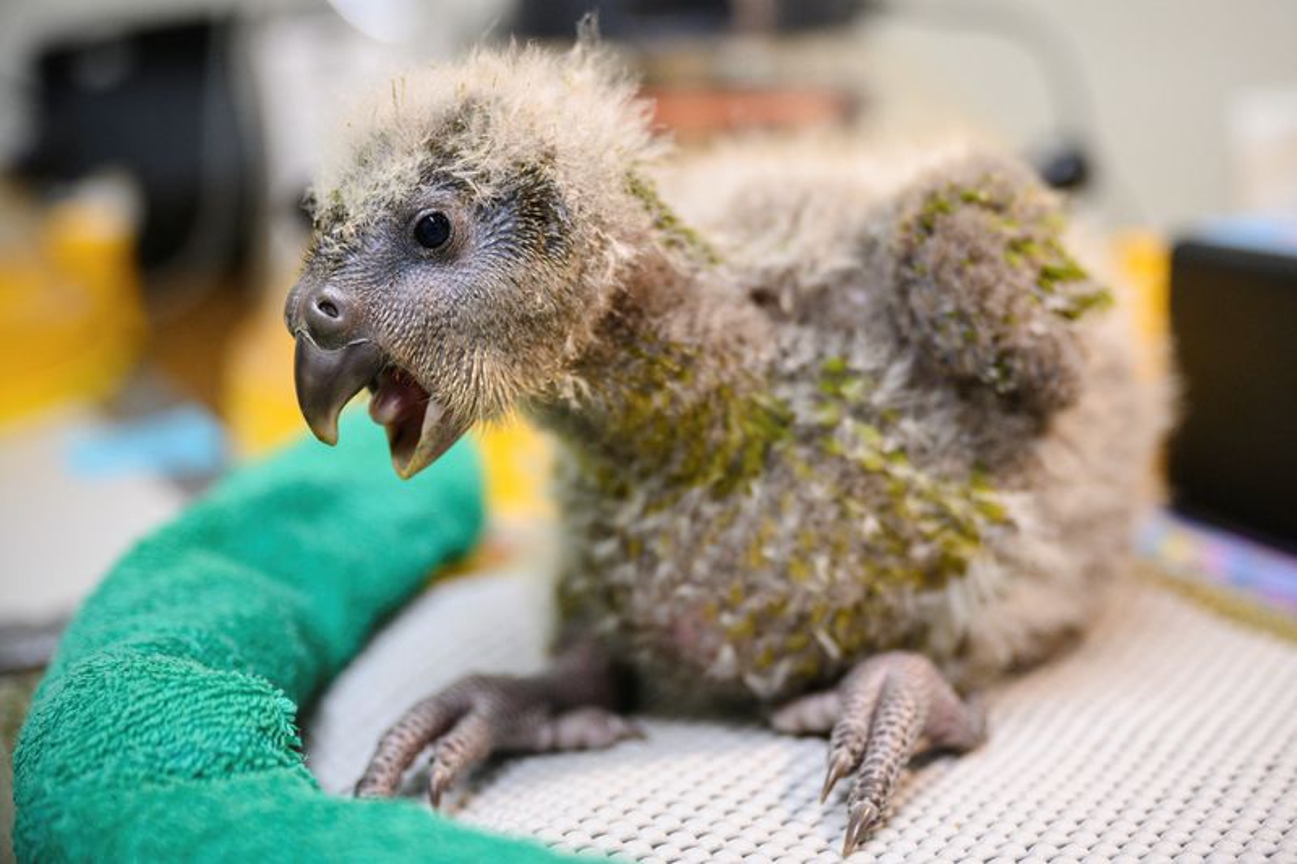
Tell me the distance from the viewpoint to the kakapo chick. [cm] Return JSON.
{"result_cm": 54.1}

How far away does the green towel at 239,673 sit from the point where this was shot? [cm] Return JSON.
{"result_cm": 50.2}

